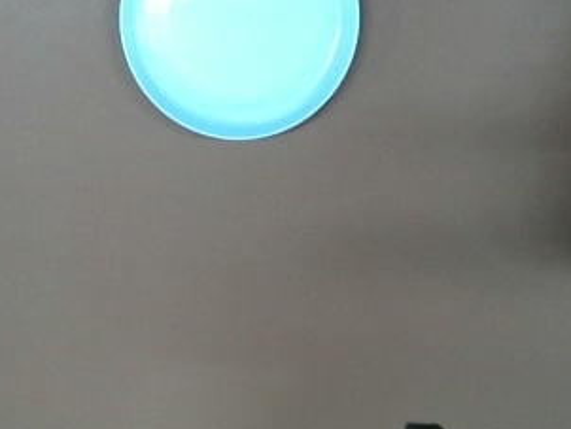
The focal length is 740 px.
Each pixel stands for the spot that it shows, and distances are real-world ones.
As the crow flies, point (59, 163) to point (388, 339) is 0.32 metres.
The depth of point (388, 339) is 0.65 metres.
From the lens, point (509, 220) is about 0.62 metres away.
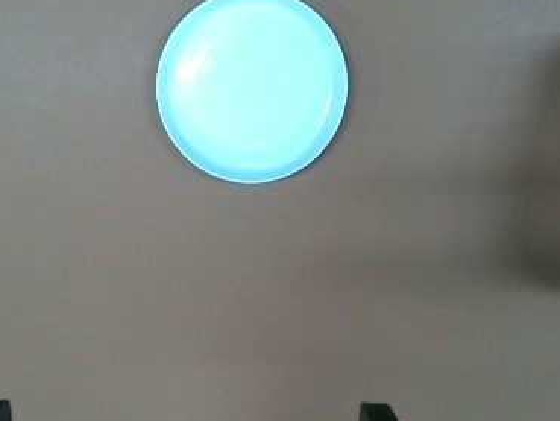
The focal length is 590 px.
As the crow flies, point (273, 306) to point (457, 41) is 0.32 metres.
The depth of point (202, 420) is 0.65 metres.
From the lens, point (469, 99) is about 0.60 metres away.
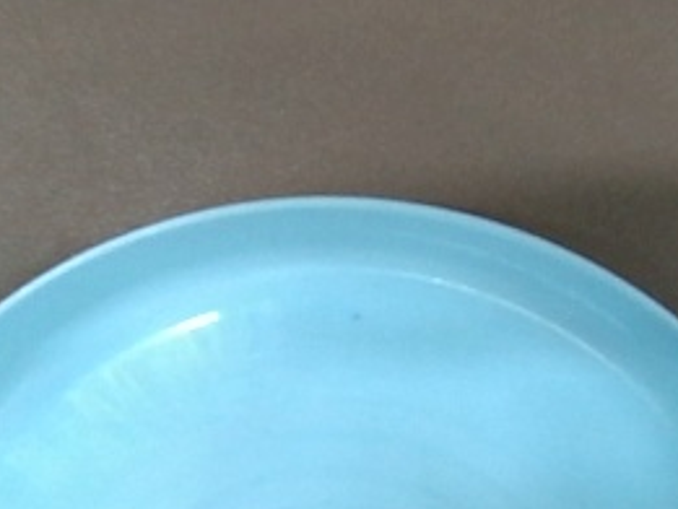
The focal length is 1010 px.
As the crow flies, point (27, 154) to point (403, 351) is 0.08 metres.
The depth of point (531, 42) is 0.18 metres.
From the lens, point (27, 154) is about 0.19 metres away.
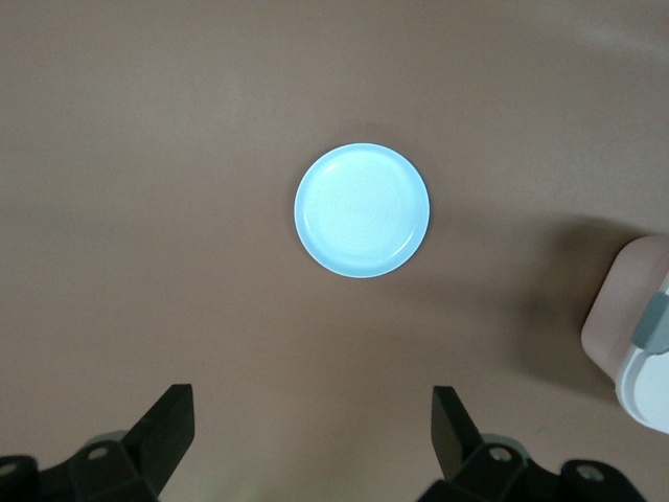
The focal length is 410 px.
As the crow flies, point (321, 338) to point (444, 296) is 0.20 metres.
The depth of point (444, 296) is 0.60 metres.
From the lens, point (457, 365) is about 0.62 metres away.
